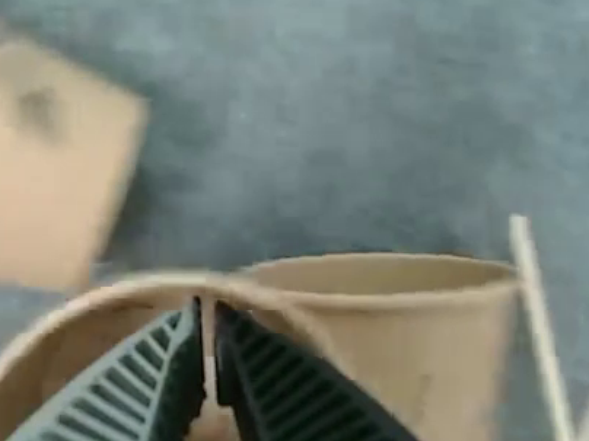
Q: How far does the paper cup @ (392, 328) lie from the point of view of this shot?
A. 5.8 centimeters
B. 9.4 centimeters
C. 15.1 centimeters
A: C.
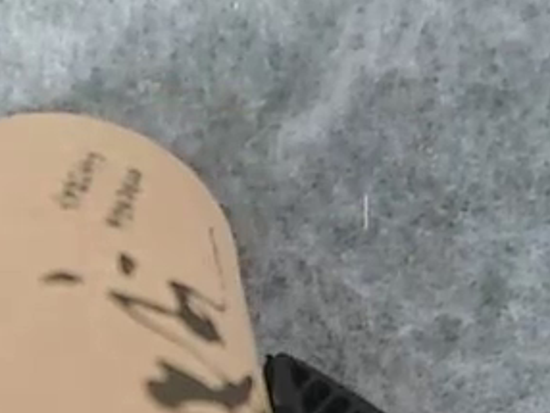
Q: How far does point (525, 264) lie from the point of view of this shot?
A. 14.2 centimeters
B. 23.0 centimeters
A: A.
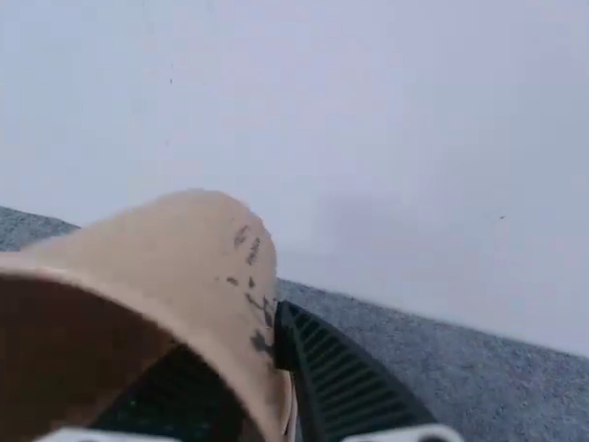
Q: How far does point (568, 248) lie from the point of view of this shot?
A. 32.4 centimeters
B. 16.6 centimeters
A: A.
